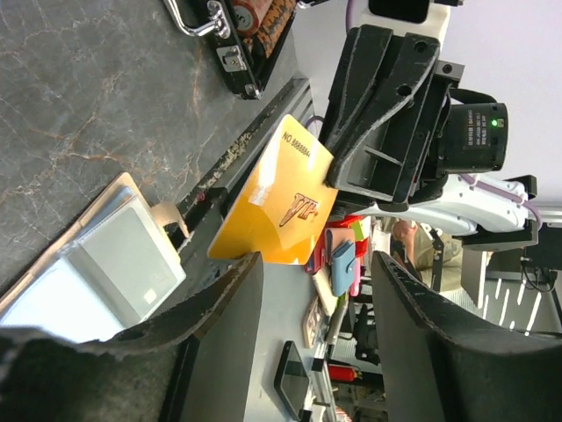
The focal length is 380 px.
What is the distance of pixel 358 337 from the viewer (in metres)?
4.032

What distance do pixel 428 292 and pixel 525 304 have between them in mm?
5588

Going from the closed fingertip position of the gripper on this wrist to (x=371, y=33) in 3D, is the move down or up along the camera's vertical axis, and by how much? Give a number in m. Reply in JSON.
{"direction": "up", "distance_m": 0.128}

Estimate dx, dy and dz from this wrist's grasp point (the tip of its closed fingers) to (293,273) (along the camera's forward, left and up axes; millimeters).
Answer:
(529, -10, -93)

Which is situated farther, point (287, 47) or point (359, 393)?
point (359, 393)

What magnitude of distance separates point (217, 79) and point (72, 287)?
265 millimetres

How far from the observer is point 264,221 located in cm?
15.4

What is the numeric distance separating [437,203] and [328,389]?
585mm

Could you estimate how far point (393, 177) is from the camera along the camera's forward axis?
0.232 metres

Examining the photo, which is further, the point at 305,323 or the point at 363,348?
the point at 363,348

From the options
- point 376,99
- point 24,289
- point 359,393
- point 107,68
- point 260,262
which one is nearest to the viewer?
point 260,262

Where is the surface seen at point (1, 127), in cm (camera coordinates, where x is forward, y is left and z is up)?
(22.3, 15.1, 4.6)

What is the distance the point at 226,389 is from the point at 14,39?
0.774ft

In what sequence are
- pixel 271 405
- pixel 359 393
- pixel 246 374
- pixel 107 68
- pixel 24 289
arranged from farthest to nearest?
pixel 359 393, pixel 271 405, pixel 107 68, pixel 24 289, pixel 246 374

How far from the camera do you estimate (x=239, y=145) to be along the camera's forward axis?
1.572 feet

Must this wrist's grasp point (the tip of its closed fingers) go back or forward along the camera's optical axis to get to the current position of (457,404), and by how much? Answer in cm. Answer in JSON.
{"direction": "back", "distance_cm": 9.3}

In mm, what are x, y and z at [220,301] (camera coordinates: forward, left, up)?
(95, 14, -22)

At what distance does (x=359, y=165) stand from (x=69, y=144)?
19.0 cm

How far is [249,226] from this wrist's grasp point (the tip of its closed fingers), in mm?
30

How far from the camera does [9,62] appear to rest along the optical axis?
0.740ft

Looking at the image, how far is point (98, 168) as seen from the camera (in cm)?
28.4

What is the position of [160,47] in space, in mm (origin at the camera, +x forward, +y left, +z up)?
(338, 102, 141)

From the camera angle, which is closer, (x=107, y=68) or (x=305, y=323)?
(x=107, y=68)

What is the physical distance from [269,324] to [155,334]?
1.720 ft

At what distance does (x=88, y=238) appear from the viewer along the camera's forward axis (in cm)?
26.3

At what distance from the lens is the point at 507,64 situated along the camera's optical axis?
593 mm

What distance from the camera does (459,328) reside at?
0.073 m
